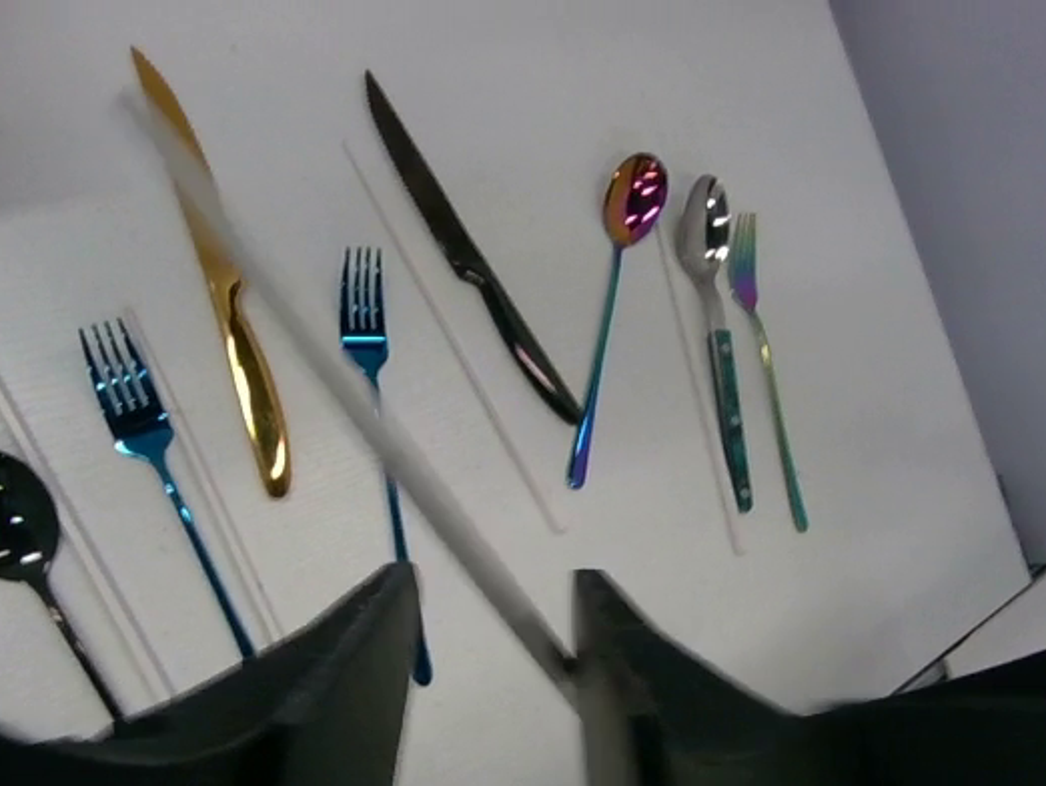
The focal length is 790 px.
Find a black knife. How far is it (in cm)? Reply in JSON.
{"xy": [471, 261], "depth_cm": 41.8}
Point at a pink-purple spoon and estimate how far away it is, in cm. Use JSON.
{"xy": [636, 201], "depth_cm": 45.9}
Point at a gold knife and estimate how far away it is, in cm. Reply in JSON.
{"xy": [231, 281], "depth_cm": 35.9}
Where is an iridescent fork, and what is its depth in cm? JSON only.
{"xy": [762, 343], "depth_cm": 52.0}
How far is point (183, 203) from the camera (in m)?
0.35
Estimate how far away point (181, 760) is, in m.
0.06
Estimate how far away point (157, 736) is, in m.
0.07
